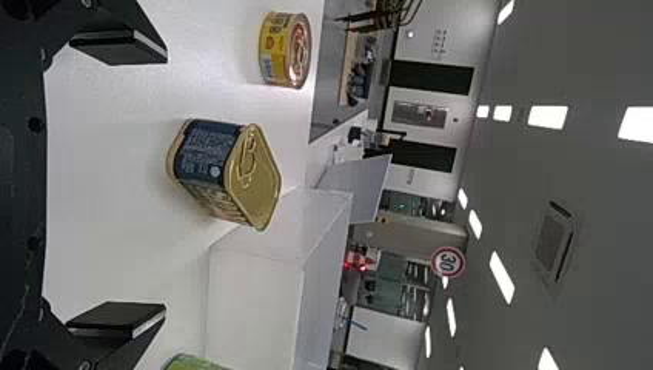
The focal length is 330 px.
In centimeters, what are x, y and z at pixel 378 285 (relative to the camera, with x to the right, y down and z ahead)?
(179.1, 357.6, 1164.7)

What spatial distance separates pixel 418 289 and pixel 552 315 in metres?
8.007

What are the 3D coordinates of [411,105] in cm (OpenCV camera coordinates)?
(275.9, -253.8, 1079.9)

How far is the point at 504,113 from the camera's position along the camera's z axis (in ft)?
22.610

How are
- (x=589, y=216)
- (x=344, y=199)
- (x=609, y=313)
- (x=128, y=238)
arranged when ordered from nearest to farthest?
(x=128, y=238) → (x=344, y=199) → (x=609, y=313) → (x=589, y=216)

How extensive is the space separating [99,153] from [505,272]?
19.000 ft

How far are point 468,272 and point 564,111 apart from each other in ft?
13.809

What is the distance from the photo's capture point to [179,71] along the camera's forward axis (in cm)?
24.0

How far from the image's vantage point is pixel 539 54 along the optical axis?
5.416 metres

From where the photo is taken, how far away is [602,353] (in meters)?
2.608

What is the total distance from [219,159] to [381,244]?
8.828m

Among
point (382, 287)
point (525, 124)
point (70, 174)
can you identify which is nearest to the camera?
point (70, 174)

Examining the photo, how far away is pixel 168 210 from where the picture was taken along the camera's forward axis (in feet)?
0.807

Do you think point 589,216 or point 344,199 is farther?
point 589,216

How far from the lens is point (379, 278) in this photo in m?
11.668

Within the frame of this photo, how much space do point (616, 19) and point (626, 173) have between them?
5.888 feet

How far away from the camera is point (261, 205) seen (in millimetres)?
281

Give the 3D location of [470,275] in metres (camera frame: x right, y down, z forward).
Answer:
(3.064, 1.952, 7.081)

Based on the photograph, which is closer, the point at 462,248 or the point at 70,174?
the point at 70,174

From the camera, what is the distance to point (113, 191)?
0.199 m

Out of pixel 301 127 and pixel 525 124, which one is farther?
pixel 525 124

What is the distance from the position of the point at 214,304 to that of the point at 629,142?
366.5 centimetres

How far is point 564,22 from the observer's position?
468.2cm
